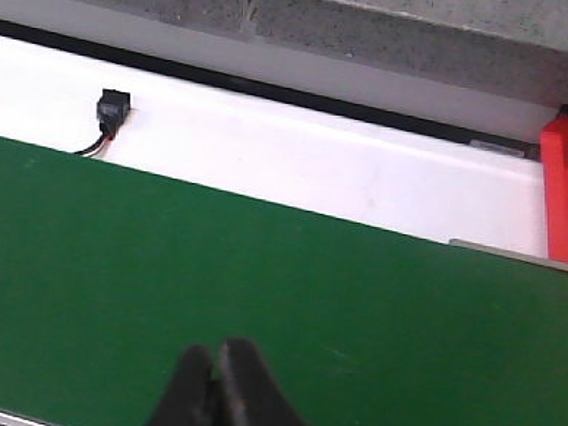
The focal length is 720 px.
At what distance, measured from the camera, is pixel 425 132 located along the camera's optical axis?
55.4 cm

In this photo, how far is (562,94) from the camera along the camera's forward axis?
0.490 m

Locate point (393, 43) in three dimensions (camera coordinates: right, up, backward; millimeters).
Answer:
(71, 112, -485)

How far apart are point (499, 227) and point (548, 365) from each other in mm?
165

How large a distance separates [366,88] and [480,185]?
0.105 metres

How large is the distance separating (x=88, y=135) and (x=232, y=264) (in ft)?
0.654

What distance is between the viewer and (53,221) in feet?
1.135

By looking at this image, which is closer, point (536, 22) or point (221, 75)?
point (536, 22)

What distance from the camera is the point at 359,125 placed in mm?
540

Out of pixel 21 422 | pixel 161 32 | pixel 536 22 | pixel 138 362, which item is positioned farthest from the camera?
pixel 161 32

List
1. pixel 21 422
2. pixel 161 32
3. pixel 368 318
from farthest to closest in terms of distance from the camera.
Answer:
pixel 161 32, pixel 368 318, pixel 21 422

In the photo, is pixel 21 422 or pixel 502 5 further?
pixel 502 5

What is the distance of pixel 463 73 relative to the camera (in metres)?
0.492

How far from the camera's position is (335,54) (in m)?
0.512

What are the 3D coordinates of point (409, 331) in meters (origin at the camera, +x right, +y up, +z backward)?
(0.056, -0.053, -0.334)

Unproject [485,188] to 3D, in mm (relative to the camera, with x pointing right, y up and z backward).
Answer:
(137, 17, -512)

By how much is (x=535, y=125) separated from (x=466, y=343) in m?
0.247

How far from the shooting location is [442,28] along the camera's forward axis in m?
0.472

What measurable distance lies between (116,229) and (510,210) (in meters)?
0.277

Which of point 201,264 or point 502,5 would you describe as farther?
point 502,5

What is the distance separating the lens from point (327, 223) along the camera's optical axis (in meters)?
0.371

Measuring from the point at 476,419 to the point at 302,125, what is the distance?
275 mm

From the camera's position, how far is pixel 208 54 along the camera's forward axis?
0.536 m
